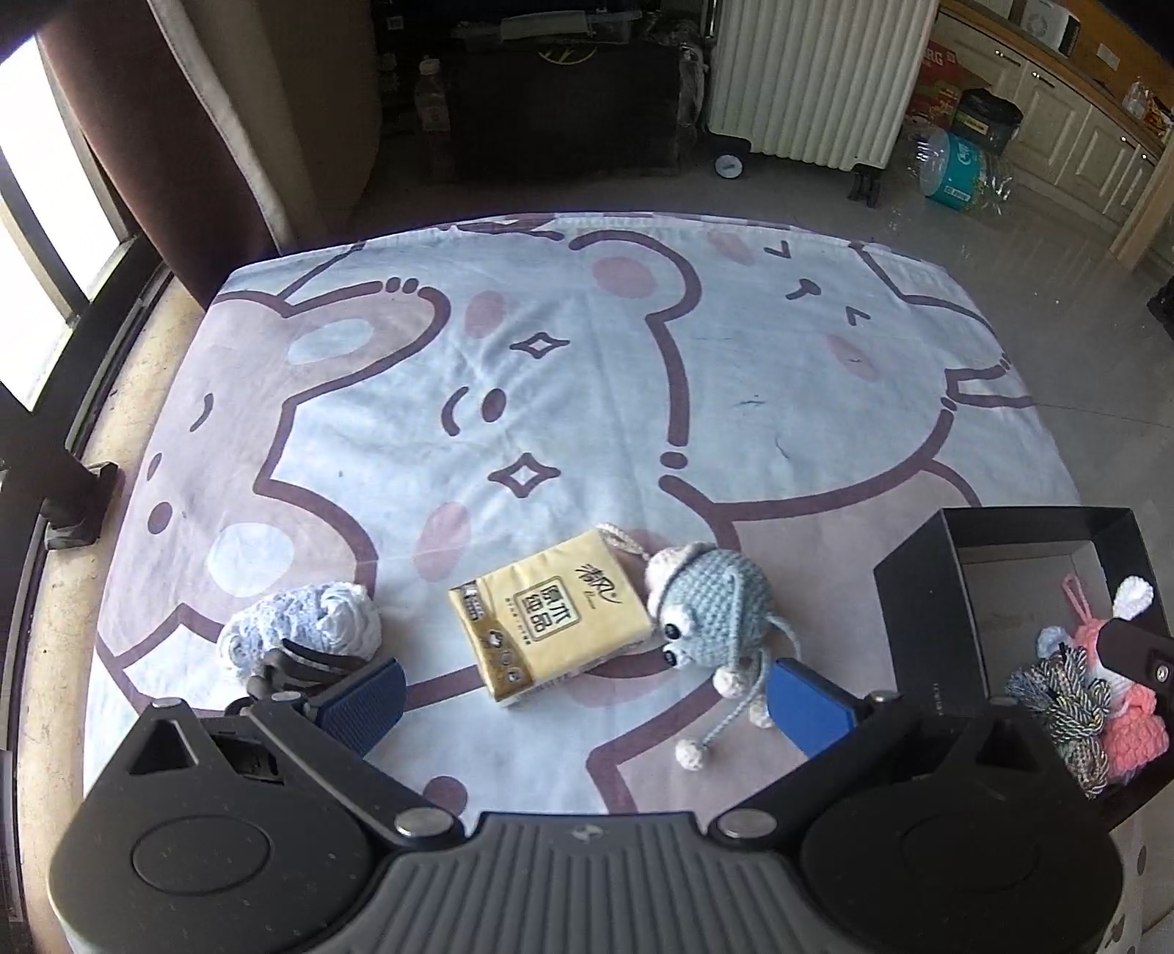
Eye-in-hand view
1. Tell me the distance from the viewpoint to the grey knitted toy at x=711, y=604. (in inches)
8.4 in
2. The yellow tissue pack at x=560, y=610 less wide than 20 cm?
yes
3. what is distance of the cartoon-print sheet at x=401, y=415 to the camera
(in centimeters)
31.1 cm
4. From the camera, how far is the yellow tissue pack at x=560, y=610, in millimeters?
231 mm
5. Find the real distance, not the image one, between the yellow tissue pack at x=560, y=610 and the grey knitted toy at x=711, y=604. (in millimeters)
63 mm
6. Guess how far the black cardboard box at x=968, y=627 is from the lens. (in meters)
0.187 m
